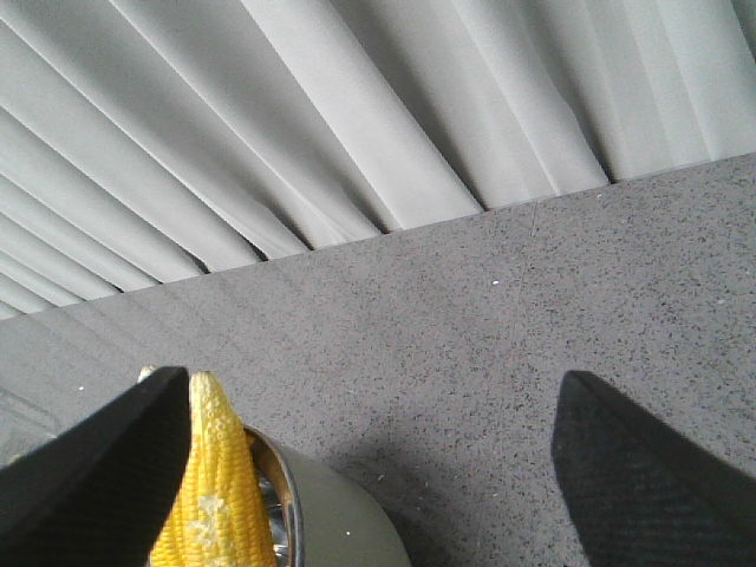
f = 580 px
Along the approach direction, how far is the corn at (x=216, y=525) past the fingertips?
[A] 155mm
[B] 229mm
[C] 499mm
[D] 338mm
[A]
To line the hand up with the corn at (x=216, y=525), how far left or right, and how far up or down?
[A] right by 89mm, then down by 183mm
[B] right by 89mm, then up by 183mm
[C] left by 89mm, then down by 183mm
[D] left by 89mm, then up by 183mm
[C]
